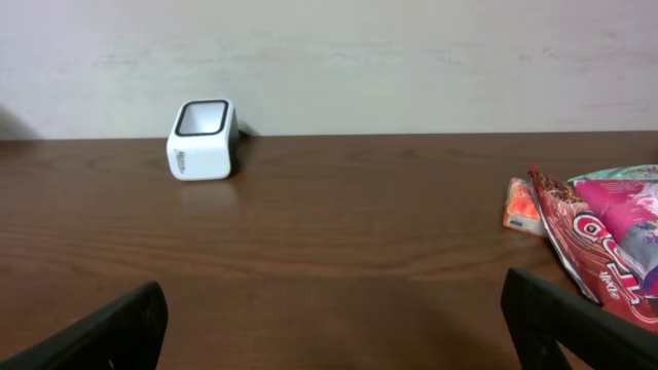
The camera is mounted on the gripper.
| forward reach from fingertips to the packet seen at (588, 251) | 177mm. |
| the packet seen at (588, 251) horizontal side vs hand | Right. |
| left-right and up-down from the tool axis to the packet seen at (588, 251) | Right 237mm / down 109mm. |
